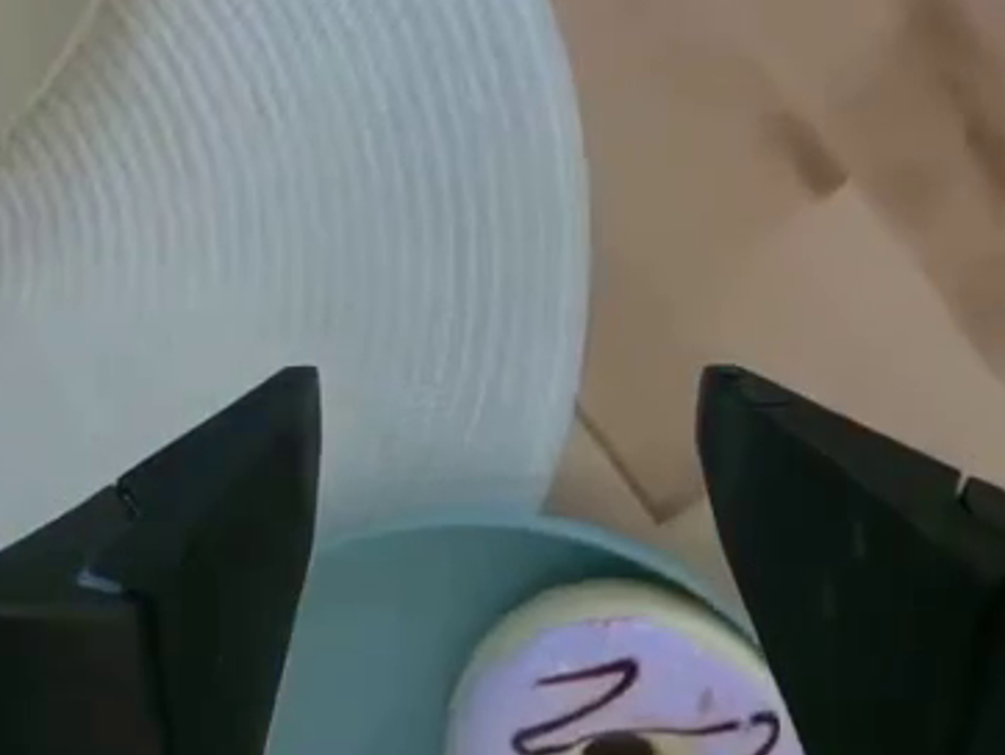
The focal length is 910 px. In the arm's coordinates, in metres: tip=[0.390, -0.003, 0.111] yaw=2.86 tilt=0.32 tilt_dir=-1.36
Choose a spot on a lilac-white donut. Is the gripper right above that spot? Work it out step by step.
Lilac-white donut: pixel (614, 706)
Going straight down, the gripper lands at: (559, 305)
Offset right in the image ≈ 0.015 m
Offset up in the image ≈ -0.086 m
Image right, in the arm's axes = (cos(yaw), sin(yaw)) = (cos(2.86), sin(2.86)) = (-0.961, 0.278)
Image up, in the arm's axes = (-sin(yaw), cos(yaw)) = (-0.278, -0.961)
Move = offset right · image right + offset up · image up = 0.015 · (-0.961, 0.278) + (-0.086) · (-0.278, -0.961) = (0.009, 0.087) m
New position = tip + move = (0.390, -0.003) + (0.009, 0.087) = (0.399, 0.084) m
Distance to move = √(0.009² + 0.087²) = 0.087 m
Lined up (within 0.02 m)? 0.087 ≥ 0.02, so no
